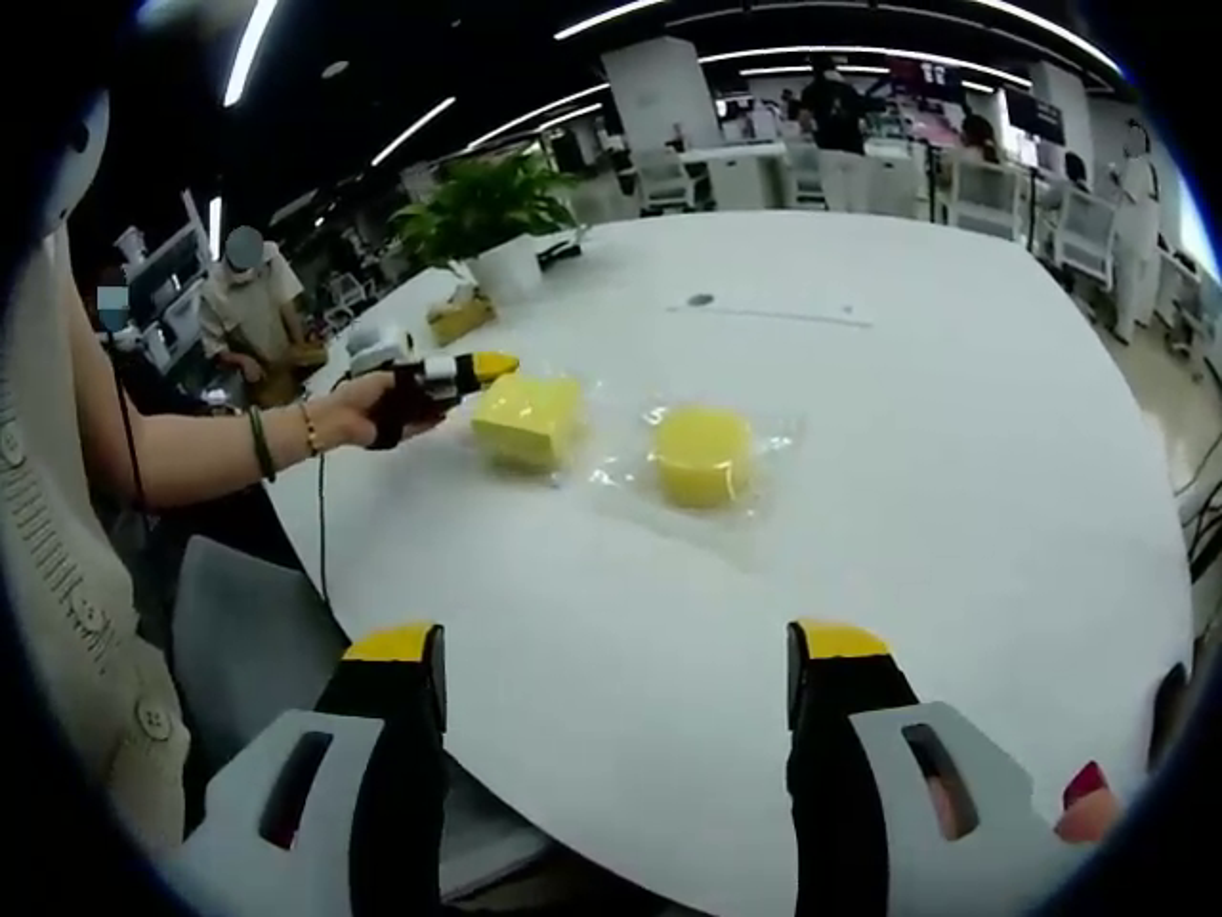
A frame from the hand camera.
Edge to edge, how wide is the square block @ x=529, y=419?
Approx. 113 millimetres

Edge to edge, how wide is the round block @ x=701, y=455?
Approx. 73 millimetres

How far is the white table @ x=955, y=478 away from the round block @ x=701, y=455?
Approx. 218 millimetres

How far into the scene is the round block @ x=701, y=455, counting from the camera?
Approx. 291 millimetres

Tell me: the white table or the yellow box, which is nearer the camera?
The white table

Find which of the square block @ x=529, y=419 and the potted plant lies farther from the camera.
The potted plant

